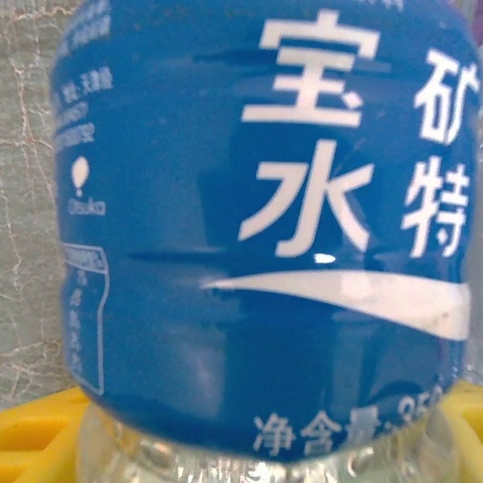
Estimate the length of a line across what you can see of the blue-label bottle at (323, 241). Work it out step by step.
Actual span ≈ 6.8 cm
Edge pixels: (62, 241), (469, 241)
Apparent span = 469 − 62 = 407 px
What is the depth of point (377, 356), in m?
0.056
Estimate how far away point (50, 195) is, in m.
0.093
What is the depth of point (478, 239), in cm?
11.6
